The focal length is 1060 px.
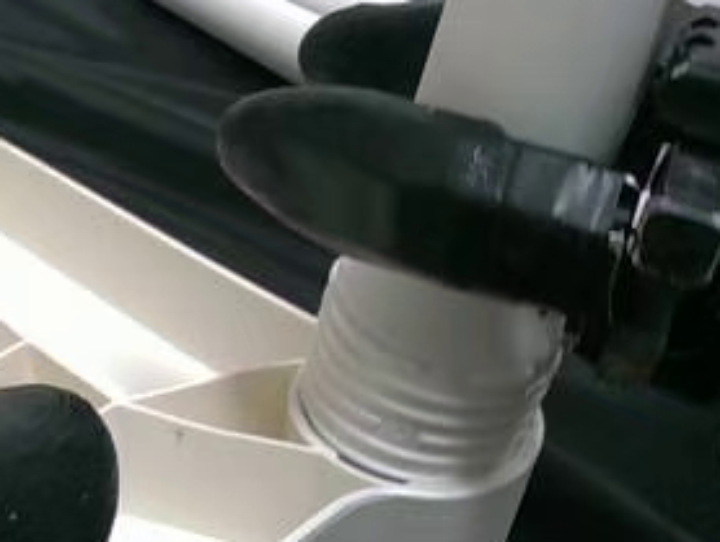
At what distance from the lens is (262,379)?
0.23m

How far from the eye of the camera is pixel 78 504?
8.9 centimetres

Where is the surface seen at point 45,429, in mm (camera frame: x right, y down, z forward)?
(-26, 13, 87)

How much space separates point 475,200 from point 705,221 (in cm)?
3.3

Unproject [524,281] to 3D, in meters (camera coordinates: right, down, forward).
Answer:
(0.025, 0.002, 0.165)

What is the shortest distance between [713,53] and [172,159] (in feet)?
0.67

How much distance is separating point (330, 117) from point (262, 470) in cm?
7.9

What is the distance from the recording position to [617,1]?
168 mm

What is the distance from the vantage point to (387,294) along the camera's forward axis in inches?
7.84

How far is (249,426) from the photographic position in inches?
9.08

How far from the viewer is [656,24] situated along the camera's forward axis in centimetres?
17.2

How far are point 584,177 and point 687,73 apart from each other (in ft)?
0.10

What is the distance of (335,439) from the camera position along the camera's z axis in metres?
0.21

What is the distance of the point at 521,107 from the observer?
174 mm

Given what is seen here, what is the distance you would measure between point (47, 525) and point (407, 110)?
0.332ft

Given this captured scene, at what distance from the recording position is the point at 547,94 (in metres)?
0.17

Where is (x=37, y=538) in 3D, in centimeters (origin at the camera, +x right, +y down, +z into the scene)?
(-2.5, 2.1, 8.0)

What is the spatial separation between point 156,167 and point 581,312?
20.1 centimetres
